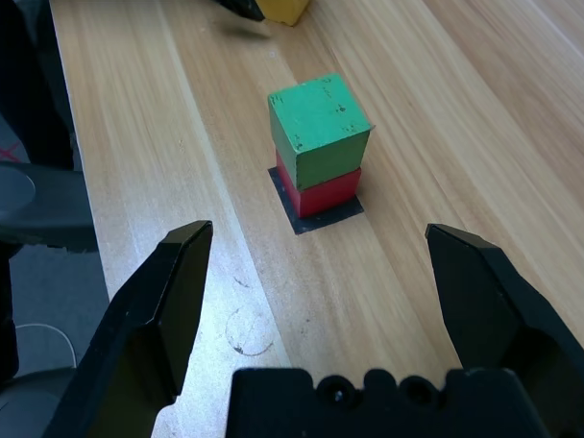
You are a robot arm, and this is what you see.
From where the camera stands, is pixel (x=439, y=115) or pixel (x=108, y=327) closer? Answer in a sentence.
Pixel (x=108, y=327) is closer to the camera.
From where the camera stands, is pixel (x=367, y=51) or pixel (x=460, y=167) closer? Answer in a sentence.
Pixel (x=460, y=167) is closer to the camera.
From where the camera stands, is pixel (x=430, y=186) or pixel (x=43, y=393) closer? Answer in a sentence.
Pixel (x=430, y=186) is closer to the camera.
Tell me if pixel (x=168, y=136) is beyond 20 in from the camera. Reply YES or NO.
NO
